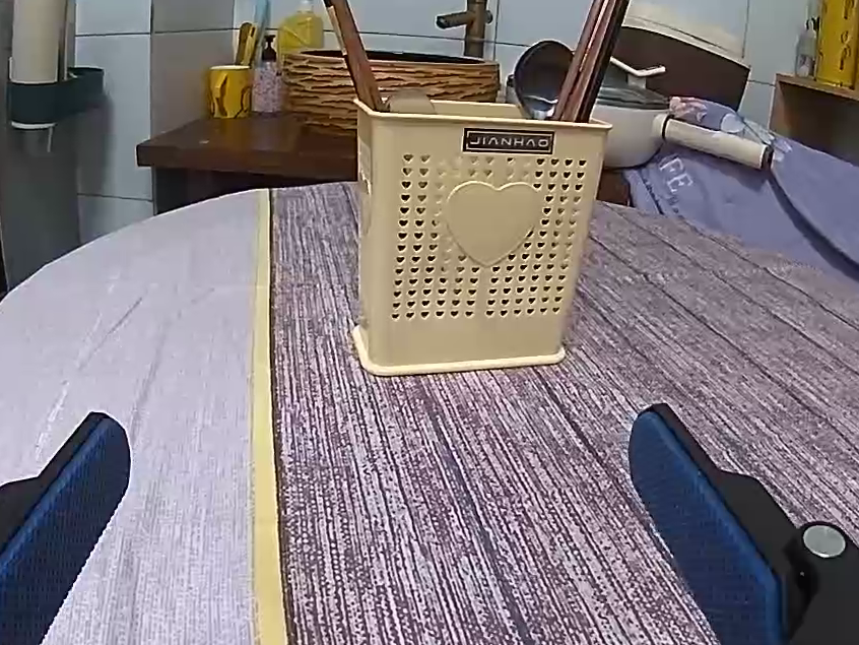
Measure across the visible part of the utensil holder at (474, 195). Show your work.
Actual span ~ 13.5 cm
Edge pixels: (360, 237), (586, 238)
Span in pixels = sqrt((586 - 360)**2 + (238 - 237)**2) = 226 px
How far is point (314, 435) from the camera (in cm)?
30.7
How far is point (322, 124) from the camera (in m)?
1.01
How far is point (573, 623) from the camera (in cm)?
19.5
